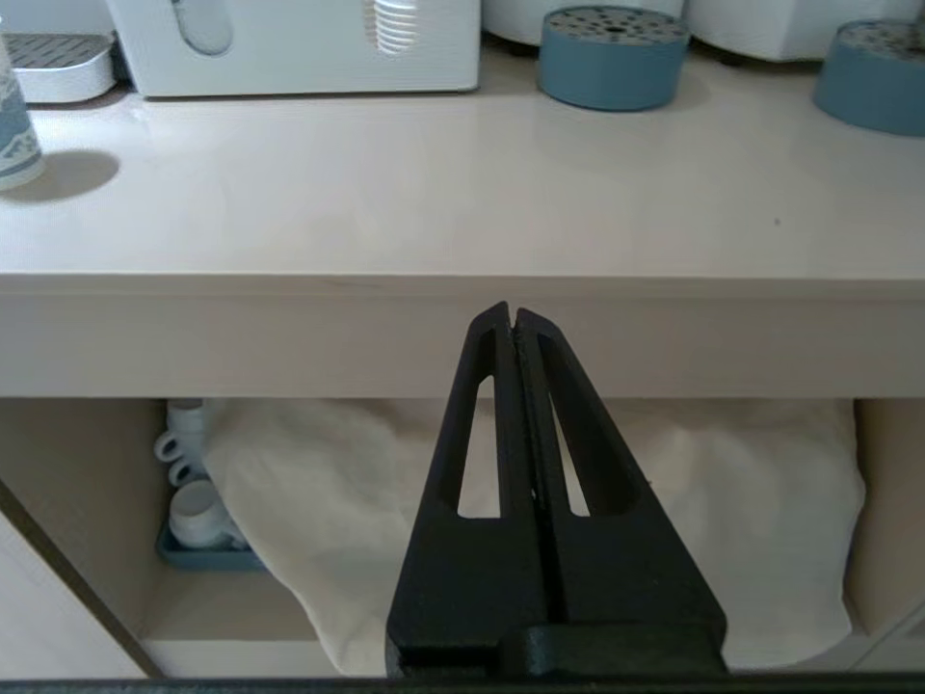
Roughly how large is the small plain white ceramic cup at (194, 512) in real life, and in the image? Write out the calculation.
True size ≈ 8.0 cm
Edge pixels: (180, 487), (215, 548)
Size in pixels = √((215 − 180)² + (548 − 487)²) = 70 px
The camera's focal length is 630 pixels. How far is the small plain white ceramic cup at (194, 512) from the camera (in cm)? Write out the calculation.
Distance from the camera = focal length × true size / size in pixels = 630 × 8.0 / 70 = 72.0 cm
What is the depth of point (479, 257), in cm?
34.6
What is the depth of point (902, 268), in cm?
34.4
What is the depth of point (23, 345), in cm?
37.1
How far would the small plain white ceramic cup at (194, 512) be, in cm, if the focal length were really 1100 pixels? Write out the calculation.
Distance from the camera = focal length × true size / size in pixels = 1100 × 8.0 / 70 = 125.7 cm
